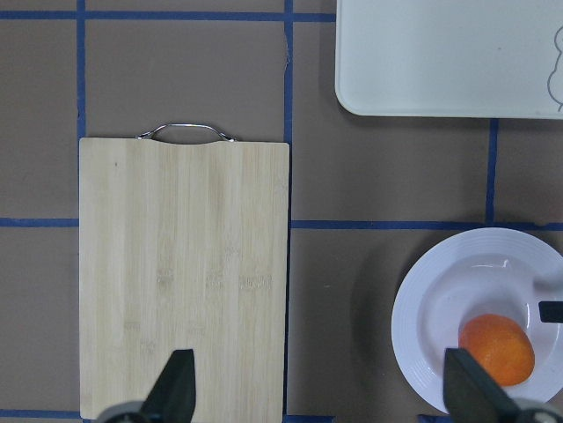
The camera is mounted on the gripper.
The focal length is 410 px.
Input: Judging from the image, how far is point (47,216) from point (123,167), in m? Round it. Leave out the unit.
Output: 0.11
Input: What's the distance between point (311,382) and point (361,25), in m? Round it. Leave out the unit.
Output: 0.43
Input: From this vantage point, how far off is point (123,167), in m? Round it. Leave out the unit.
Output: 0.47
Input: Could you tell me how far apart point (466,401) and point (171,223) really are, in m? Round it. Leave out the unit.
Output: 0.39
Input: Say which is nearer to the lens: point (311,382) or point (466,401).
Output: point (466,401)
